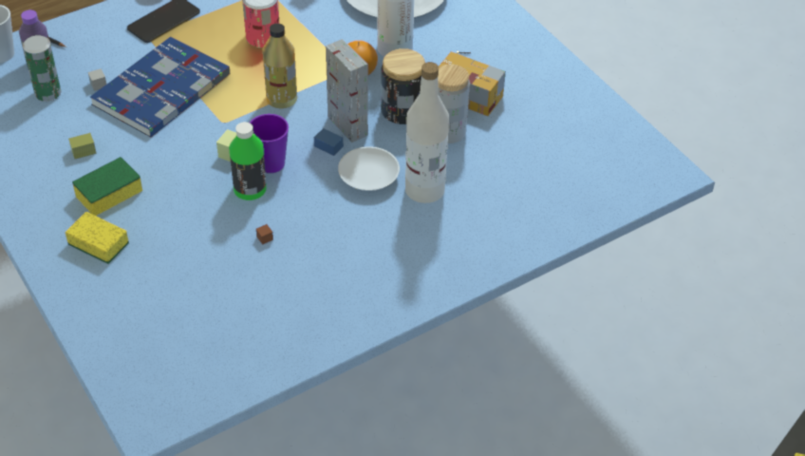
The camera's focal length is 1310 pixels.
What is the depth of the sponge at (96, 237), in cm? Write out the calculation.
Real size ≈ 10.4 cm
Endpoints: (71, 225), (121, 249)
Apparent size = √((121 − 71)² + (249 − 225)²) = 55 px
Distance from the camera = focal length × real size / apparent size = 1310 × 10.4 / 55 = 247.7 cm
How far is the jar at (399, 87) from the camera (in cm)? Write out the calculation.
Real size ≈ 14.9 cm
Endpoints: (394, 123), (405, 49)
Apparent size = √((405 − 394)² + (123 − 49)²) = 75 px
Distance from the camera = focal length × real size / apparent size = 1310 × 14.9 / 75 = 260.3 cm
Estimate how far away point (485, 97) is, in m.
2.612
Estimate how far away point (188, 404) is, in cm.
215.8
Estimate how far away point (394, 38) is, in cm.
272.0
